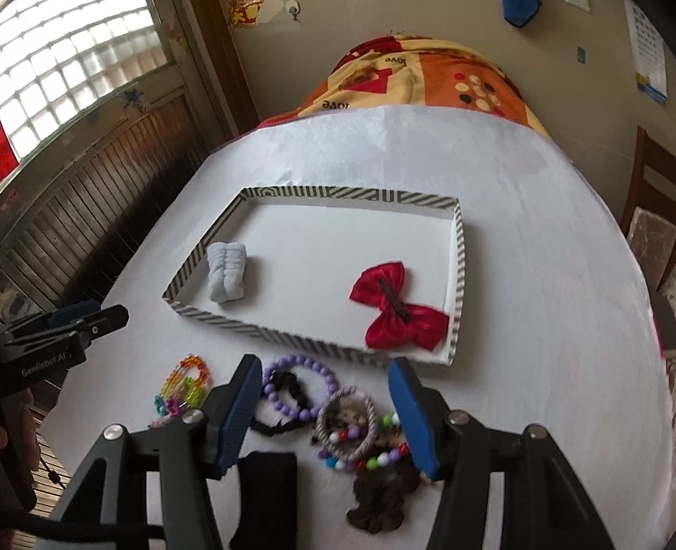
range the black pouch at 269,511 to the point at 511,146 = 60.6 centimeters
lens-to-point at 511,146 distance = 40.2 centimeters
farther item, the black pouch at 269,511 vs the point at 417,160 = The point at 417,160
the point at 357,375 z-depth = 24.8 centimeters
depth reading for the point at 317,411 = 22.0 centimeters
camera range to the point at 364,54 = 57.0 centimeters
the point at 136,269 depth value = 40.5 centimeters
